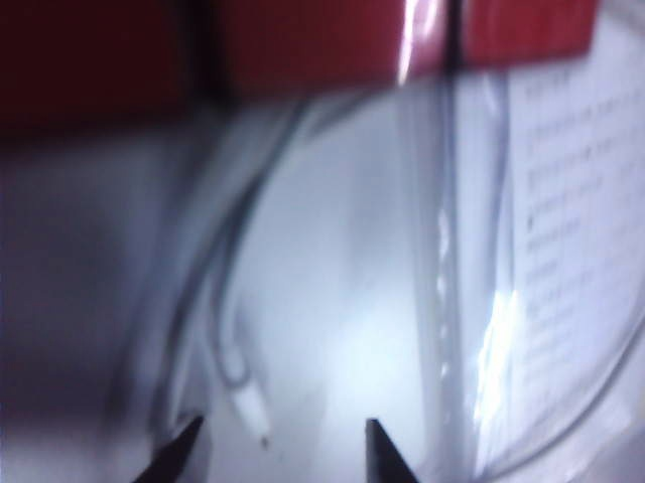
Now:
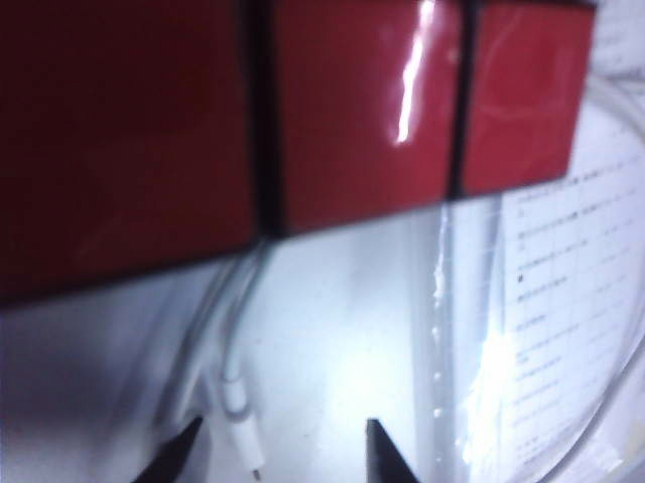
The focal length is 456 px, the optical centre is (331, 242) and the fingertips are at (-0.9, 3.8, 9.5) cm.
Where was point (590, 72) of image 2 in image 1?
out of view
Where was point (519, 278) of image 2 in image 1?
[529, 221]
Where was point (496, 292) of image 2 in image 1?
[504, 238]
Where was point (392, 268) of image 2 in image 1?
[393, 220]
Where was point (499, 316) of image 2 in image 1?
[508, 264]
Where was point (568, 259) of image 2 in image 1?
[582, 199]
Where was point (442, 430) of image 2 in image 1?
[450, 390]
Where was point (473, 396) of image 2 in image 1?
[481, 353]
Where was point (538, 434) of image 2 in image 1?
[550, 389]
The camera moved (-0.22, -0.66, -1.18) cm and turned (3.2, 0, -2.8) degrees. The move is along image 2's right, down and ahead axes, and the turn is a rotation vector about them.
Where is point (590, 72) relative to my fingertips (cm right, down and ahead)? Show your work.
Match in image 1: out of view, so can't triangulate
Depth by eye ≈ 12.1 cm
Right of the camera = (x − centre x) × depth / focal length = (590 − 331) × 12.1 / 456 = 6.9 cm
Down from the camera = (y − centre y) × depth / focal length = (72 − 242) × 12.1 / 456 = -4.5 cm
Offset = (right, down, depth) − fingertips = (6.9, -4.5, 12.1) − (-0.9, 3.8, 9.5) = (7.8, -8.3, 2.6) cm
Would closing now pinch that exact spot? no
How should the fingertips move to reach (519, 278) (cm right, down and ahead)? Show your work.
Match in image 1: (529, 221)
Lens distortion: small
With the camera's turn undone = (529, 221) rotated by (-3.2, 0, 2.8) degrees = (529, 256)
Disparity in y = 256 − 278 = -22 px
Pixels from centre = 256 − 242 = 14 px
Depth = (focal length × move down − pixels from centre × move ahead) / disparity = (456 × (-0.66) − 14 × (-1.18)) / (-22) = (-300.96 − (-16.52)) / (-22) = -284.44 / (-22) = 12.9 cm
Right of the camera = (x − centre x) × depth / focal length = (519 − 331) × 12.9 / 456 = 5.3 cm
Down from the camera = (y − centre y) × depth / focal length = (278 − 242) × 12.9 / 456 = 1.0 cm
Offset = (right, down, depth) − fingertips = (5.3, 1.0, 12.9) − (-0.9, 3.8, 9.5) = (6.2, -2.8, 3.4) cm
Would closing now pinch that exact spot? no
